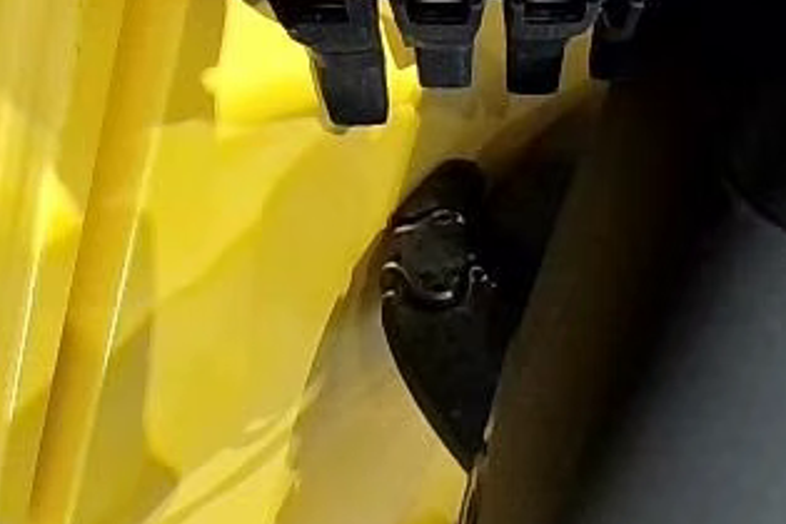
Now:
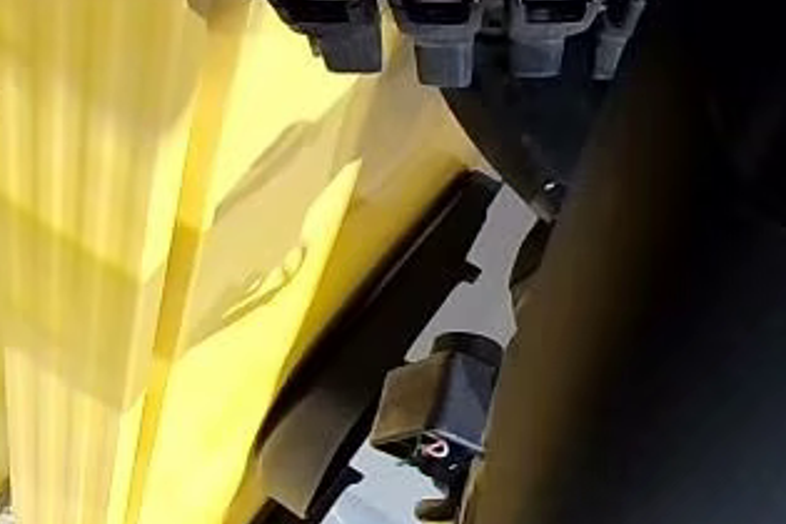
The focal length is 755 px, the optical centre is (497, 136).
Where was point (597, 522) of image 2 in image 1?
on the gripper
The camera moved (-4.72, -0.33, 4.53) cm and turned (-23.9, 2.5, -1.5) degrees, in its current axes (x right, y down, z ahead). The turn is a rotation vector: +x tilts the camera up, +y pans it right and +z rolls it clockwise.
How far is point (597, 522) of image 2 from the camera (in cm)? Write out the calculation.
In image 1: it moves with the camera, so can't triangulate
Estimated depth ≈ 8.1 cm
